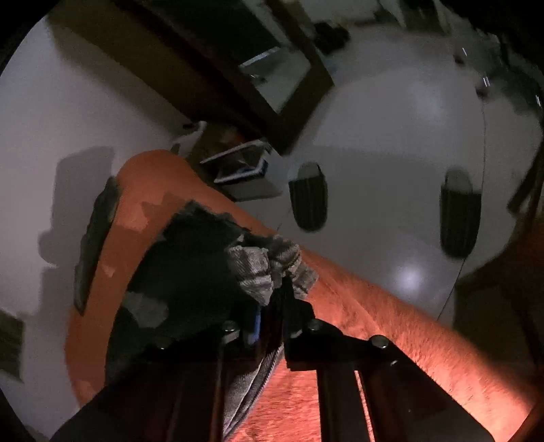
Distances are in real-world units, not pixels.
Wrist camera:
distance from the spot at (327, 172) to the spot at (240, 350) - 765 millimeters
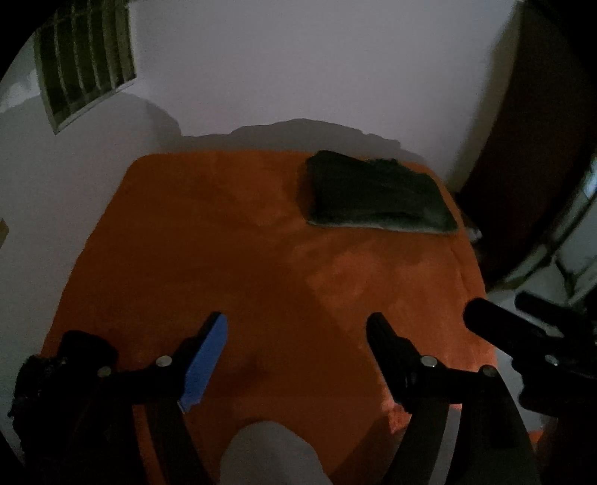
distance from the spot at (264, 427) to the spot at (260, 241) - 450 millimeters
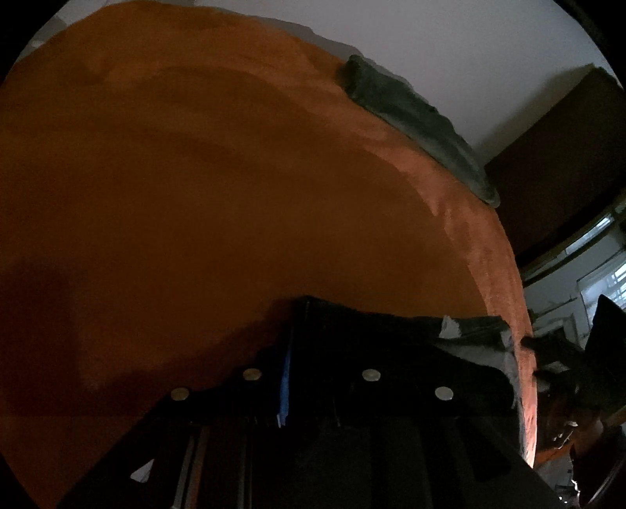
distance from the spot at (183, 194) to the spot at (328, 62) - 511 millimeters
